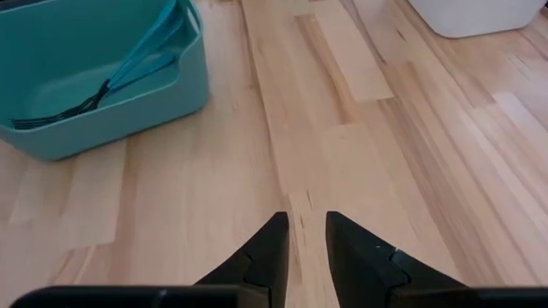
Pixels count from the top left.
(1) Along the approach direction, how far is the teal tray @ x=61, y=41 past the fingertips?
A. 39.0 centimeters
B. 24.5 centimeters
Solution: B
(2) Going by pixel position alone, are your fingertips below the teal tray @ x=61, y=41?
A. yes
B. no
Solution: A
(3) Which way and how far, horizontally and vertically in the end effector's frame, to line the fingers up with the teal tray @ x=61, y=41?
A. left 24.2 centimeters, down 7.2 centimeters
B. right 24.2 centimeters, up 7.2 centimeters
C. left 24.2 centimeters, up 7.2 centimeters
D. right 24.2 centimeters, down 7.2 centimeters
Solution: C
